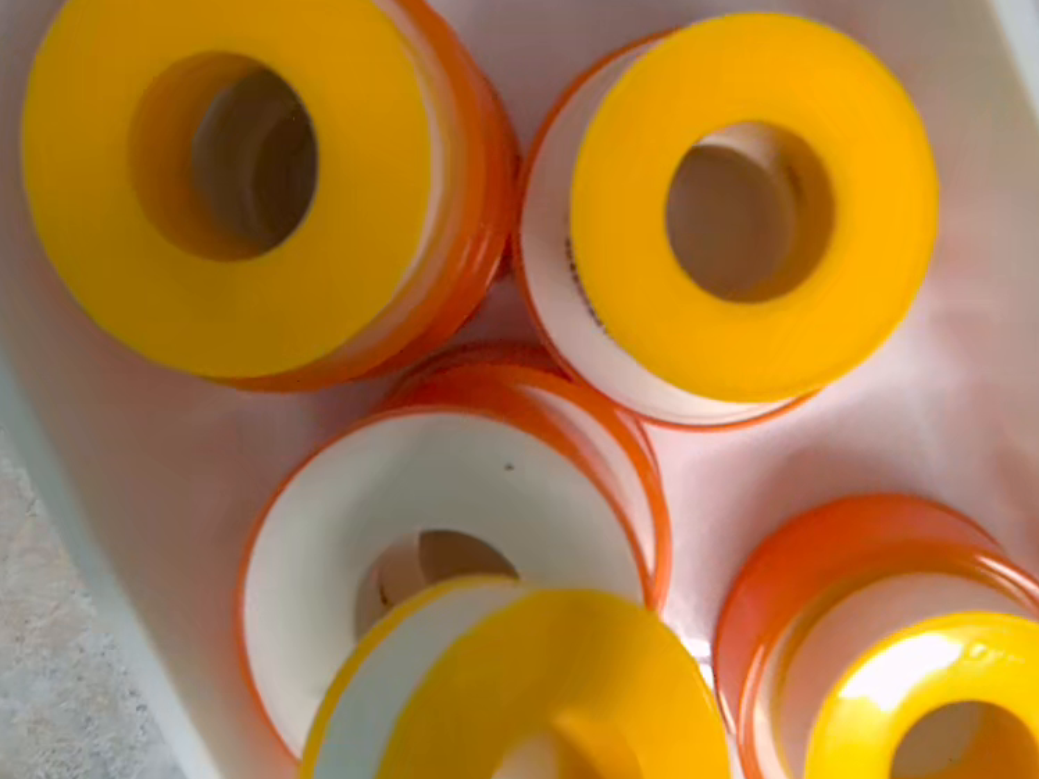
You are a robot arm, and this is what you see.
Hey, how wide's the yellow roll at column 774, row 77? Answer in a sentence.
The real width of the yellow roll at column 774, row 77 is roughly 0.058 m.
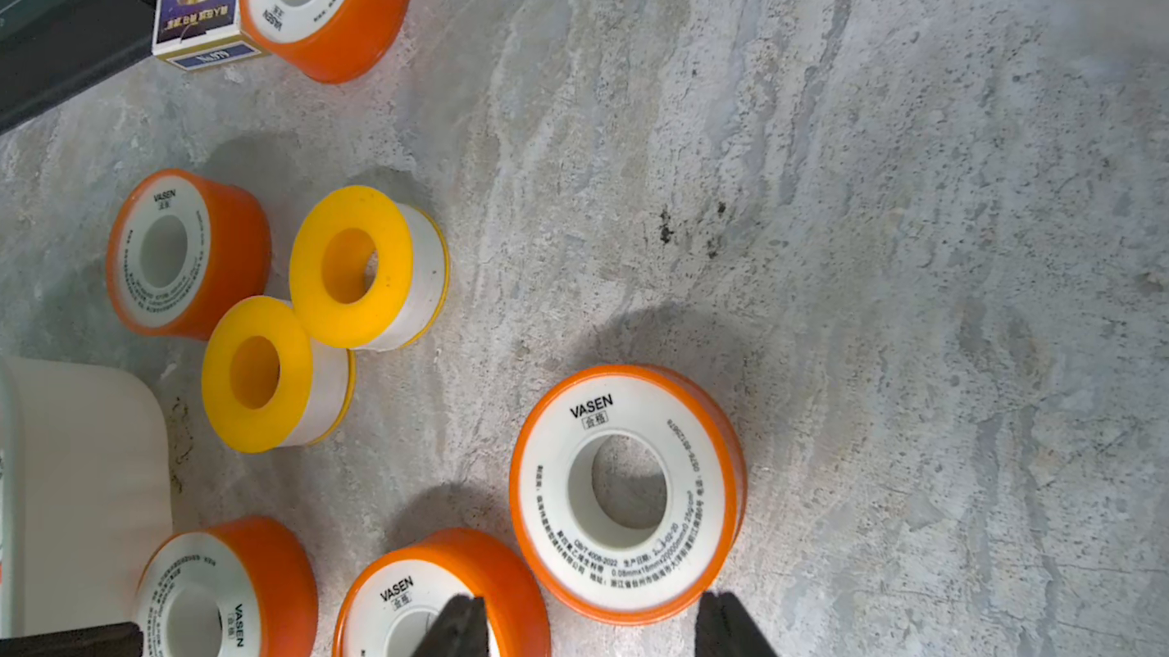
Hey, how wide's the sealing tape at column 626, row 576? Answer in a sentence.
The real width of the sealing tape at column 626, row 576 is roughly 0.069 m.
